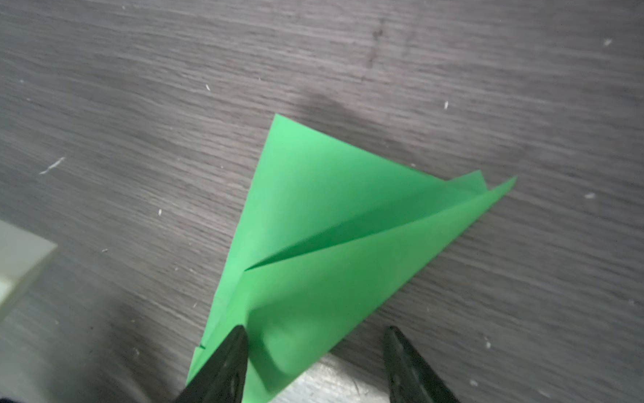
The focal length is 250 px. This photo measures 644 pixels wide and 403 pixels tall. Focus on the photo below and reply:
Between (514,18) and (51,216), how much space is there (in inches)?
9.63

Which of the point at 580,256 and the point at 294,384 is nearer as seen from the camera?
the point at 580,256

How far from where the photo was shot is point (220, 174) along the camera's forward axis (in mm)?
114

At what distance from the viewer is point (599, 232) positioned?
0.082 m

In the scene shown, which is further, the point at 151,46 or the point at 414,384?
the point at 151,46

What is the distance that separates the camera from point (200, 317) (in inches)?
4.64

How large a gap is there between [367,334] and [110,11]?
200 mm

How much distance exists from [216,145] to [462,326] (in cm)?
12.5

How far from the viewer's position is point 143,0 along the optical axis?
0.405ft

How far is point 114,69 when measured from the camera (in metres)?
0.129

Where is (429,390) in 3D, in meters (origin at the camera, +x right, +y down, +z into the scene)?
(0.027, 0.045, 0.064)

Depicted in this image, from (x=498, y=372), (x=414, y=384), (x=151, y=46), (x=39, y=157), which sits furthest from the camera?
(x=39, y=157)

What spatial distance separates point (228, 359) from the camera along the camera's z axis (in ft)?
0.260

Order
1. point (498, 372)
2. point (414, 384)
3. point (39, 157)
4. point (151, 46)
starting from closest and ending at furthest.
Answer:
point (414, 384) < point (498, 372) < point (151, 46) < point (39, 157)

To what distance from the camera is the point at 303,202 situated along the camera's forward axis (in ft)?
0.338

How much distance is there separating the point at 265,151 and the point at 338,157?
0.108ft

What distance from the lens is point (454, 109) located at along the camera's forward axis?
0.092m

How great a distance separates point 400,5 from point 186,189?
120 mm

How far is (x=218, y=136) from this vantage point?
0.114m

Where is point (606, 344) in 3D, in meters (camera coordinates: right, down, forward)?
(0.093, 0.043, 0.082)

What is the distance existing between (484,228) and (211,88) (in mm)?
129

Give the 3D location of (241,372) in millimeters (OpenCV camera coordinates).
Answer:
(-31, 61, 93)

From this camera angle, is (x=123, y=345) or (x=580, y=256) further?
(x=123, y=345)
